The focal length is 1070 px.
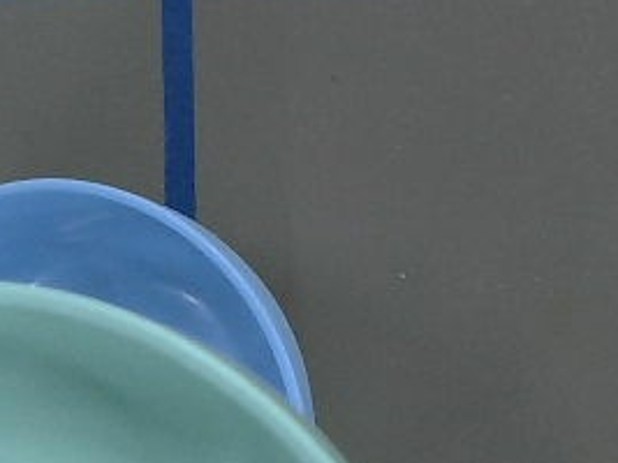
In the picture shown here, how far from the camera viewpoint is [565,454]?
11.89 inches

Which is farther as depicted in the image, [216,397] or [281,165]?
[281,165]

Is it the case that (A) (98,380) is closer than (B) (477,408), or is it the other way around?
(A) (98,380)

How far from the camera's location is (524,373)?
303mm

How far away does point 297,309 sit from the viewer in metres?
0.32

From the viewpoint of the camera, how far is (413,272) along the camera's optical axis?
309 mm

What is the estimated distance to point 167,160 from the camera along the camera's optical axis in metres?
0.33

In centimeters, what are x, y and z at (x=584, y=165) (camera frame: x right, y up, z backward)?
(7.6, 1.8, -29.3)

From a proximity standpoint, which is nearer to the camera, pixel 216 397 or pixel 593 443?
pixel 216 397

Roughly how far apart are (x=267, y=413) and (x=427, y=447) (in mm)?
132

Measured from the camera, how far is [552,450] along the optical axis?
0.30m

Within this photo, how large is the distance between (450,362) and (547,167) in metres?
0.06

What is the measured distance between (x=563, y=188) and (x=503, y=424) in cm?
6.9

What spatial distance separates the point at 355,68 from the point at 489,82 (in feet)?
0.13

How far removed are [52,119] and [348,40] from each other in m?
0.10

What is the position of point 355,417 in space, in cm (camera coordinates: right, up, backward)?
(1.4, -5.5, -31.8)

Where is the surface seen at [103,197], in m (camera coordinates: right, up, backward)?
(-0.052, 0.009, -0.274)

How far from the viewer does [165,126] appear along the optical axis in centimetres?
32.7

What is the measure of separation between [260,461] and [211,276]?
112mm

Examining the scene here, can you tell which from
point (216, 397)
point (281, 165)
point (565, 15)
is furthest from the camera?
point (281, 165)

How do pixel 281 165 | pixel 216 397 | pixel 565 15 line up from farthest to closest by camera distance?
pixel 281 165 → pixel 565 15 → pixel 216 397

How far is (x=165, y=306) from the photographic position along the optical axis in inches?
12.46

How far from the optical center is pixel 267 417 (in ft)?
0.63
